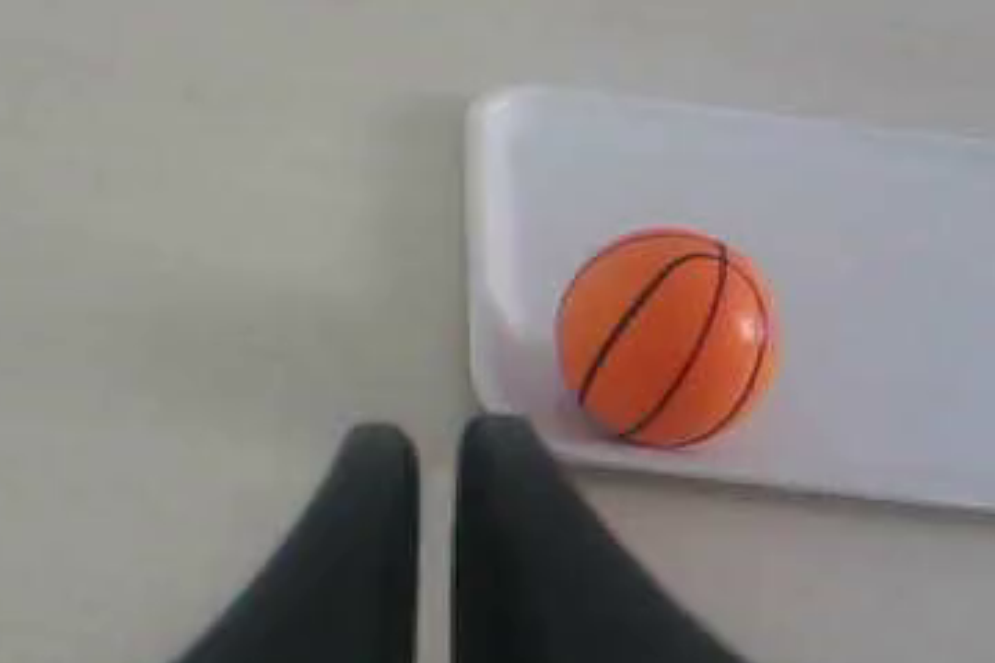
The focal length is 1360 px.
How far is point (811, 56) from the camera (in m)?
0.591
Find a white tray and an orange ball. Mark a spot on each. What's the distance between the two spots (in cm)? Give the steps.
White tray: pixel (941, 310), depth ≈ 45.0 cm
Orange ball: pixel (664, 335), depth ≈ 34.3 cm
Offset in the image plane ≈ 10.8 cm
Depth offset = 45.0 − 34.3 = 10.7 cm
Total distance = √(offset in the image plane² + depth offset²) = √(10.8² + 10.7²) = 15.2 cm
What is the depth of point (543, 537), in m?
0.094
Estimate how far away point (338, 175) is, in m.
0.467
